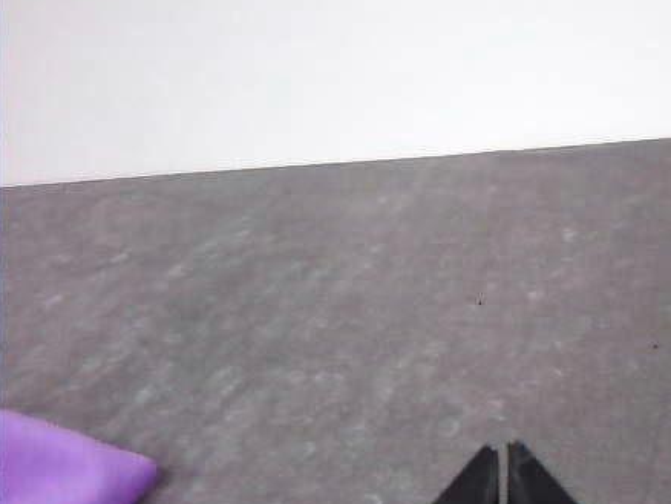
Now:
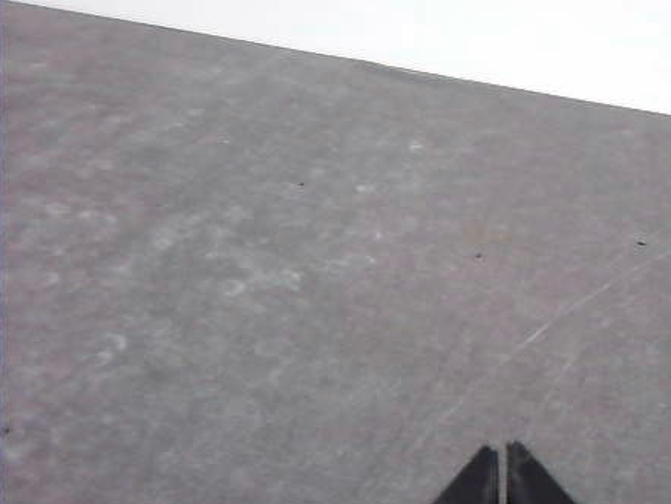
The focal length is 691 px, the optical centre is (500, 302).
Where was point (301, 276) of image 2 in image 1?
[502, 404]
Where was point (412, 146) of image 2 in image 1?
[567, 235]
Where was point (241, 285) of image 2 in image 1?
[456, 423]
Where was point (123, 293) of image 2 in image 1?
[366, 451]
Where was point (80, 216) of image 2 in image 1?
[315, 380]
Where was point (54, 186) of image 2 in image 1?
[288, 354]
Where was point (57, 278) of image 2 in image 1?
[313, 446]
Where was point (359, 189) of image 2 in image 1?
[530, 296]
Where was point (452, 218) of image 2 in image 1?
[621, 308]
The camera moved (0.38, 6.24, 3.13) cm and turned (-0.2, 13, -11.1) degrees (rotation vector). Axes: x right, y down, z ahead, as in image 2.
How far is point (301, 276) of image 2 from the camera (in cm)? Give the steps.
Match in image 1: (502, 404)
Lens distortion: small
Without the rotation = (502, 404) rotated by (0.2, -13, 11.1) degrees = (323, 387)
Parallax in y = 387 − 276 = 111 px
Pixels from centre = 387 − 302 = 85 px
Depth = (focal length × move down − pixels from centre × move ahead) ÷ parallax = (691 × 6.24 − 85 × 3.13) ÷ 111 = (4311.84 − 266.05) ÷ 111 = 4045.79 ÷ 111 = 36.4 cm
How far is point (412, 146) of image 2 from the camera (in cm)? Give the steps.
Match in image 1: (567, 235)
Lens distortion: small
Without the rotation = (567, 235) rotated by (0.2, -13, 11.1) degrees = (422, 231)
Parallax in y = 231 − 146 = 85 px
Pixels from centre = 231 − 302 = -71 px
Depth = (focal length × move down − pixels from centre × move ahead) ÷ parallax = (691 × 6.24 − (-71) × 3.13) ÷ 85 = (4311.84 − (-222.23)) ÷ 85 = 4534.07 ÷ 85 = 53.3 cm
